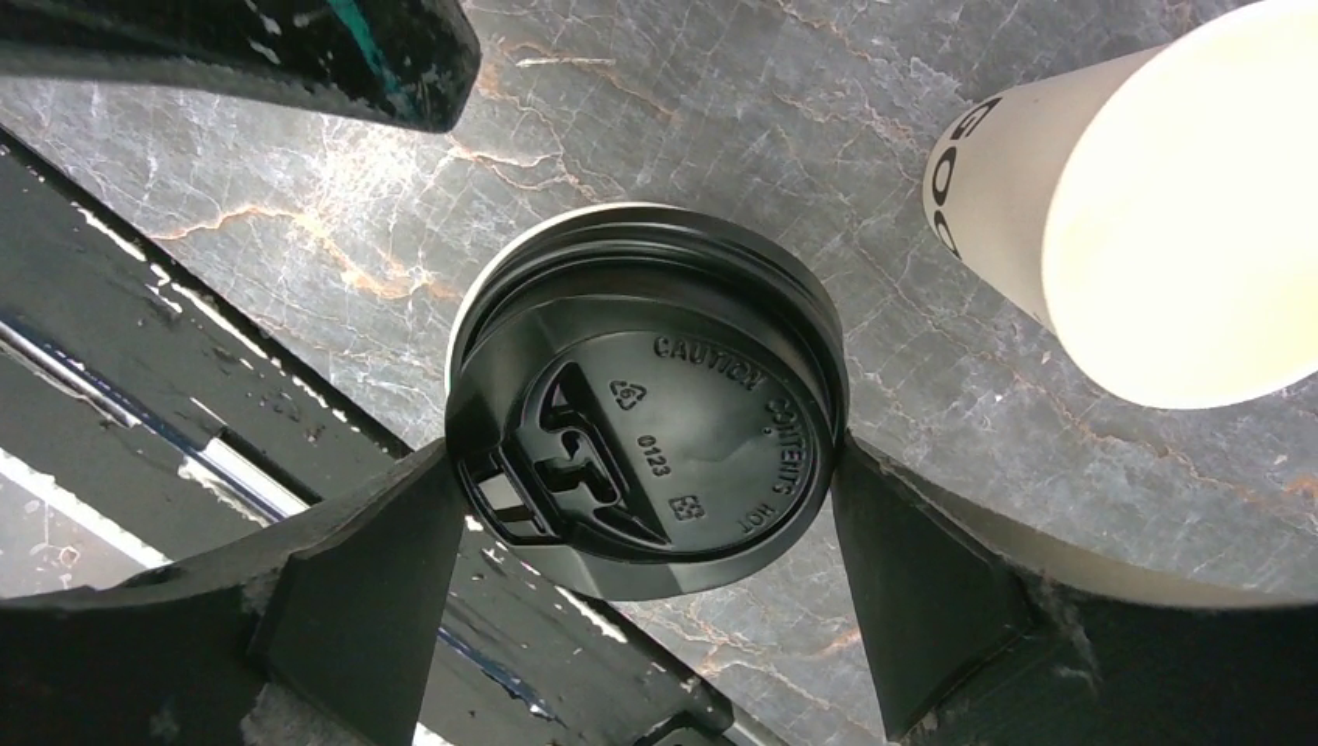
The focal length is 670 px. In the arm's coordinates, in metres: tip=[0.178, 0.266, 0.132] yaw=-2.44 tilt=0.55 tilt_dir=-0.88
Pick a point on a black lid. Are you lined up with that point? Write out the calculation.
Black lid: at (647, 418)
Where the gripper would land: (648, 450)
Gap right in the image ≈ 0.000 m
Gap up in the image ≈ 0.016 m
Image right, in the arm's axes = (cos(yaw), sin(yaw)) = (cos(-2.44), sin(-2.44)) = (-0.764, -0.645)
Image up, in the arm's axes = (-sin(yaw), cos(yaw)) = (0.645, -0.764)
Move = gap right * image right + gap up * image up = 0.000 * (-0.764, -0.645) + 0.016 * (0.645, -0.764) = (0.010, -0.012) m
New position = tip + move = (0.178, 0.266) + (0.010, -0.012) = (0.188, 0.254) m
Distance to move = sqrt(0.010^2 + (-0.012)^2) = 0.016 m
Lined up (within 0.02 m)? 0.016 < 0.02, so yes
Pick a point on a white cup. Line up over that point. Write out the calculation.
White cup: at (1122, 177)
Where the gripper would land: (648, 450)
Gap right in the image ≈ 0.103 m
Gap up in the image ≈ 0.058 m
Image right, in the arm's axes = (cos(yaw), sin(yaw)) = (cos(-2.44), sin(-2.44)) = (-0.764, -0.645)
Image up, in the arm's axes = (-sin(yaw), cos(yaw)) = (0.645, -0.764)
Move = gap right * image right + gap up * image up = 0.103 * (-0.764, -0.645) + 0.058 * (0.645, -0.764) = (-0.041, -0.111) m
New position = tip + move = (0.178, 0.266) + (-0.041, -0.111) = (0.137, 0.155) m
Distance to move = sqrt((-0.041)^2 + (-0.111)^2) = 0.118 m
Lined up to begin with (within 0.02 m)? 0.118 >= 0.02, so no
